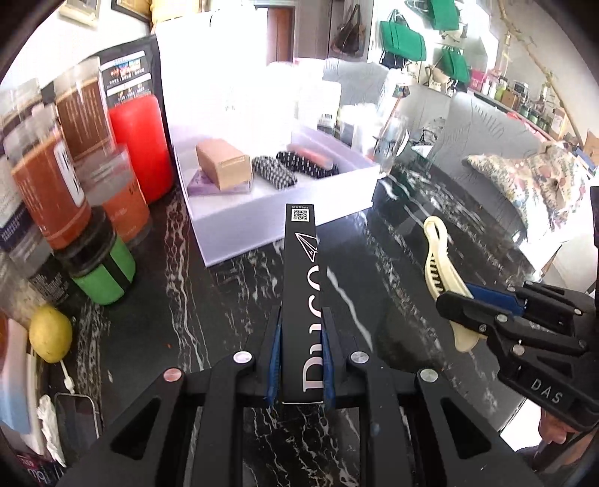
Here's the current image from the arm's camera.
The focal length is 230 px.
The long black lip-gloss carton measures 1.8 centimeters across.
